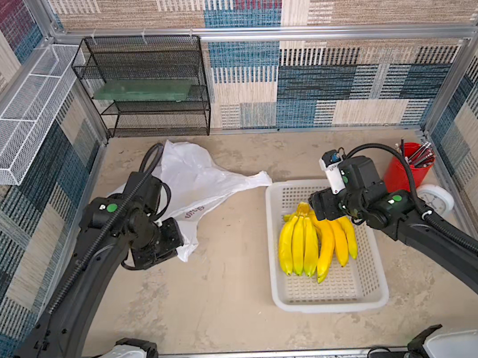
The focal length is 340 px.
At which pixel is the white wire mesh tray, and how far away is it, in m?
(35, 119), 0.724 m
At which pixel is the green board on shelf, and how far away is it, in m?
(112, 90), 1.006 m
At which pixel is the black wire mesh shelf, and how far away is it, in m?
(155, 85), 1.060 m
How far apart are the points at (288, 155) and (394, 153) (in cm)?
53.4
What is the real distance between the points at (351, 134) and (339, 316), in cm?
64.7
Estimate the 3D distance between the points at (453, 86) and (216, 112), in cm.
79.2
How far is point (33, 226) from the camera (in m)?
0.87
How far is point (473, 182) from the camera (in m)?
1.03
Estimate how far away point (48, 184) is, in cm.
94.1
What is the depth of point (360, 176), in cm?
63.2
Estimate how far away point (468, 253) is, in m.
0.49
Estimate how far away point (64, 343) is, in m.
0.40
